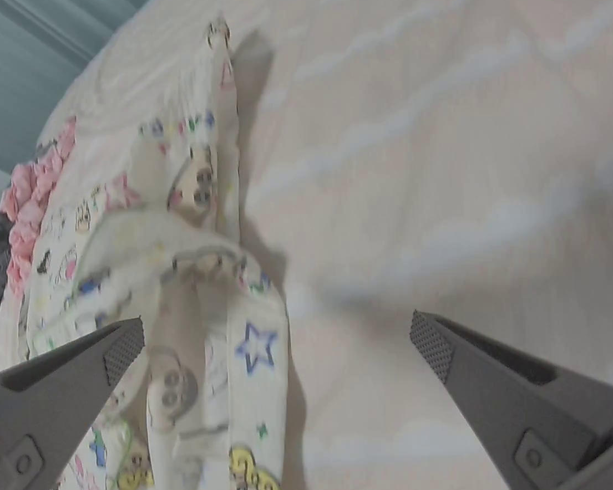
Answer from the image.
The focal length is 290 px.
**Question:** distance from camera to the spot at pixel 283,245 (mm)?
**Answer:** About 159 mm.

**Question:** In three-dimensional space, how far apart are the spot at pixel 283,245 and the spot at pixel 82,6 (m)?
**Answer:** Best guess: 1.630 m.

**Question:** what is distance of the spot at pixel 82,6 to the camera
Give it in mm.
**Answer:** Somewhere near 791 mm.

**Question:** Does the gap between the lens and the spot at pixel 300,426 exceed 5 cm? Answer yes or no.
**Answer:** Yes

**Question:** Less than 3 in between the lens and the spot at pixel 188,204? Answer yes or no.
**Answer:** No

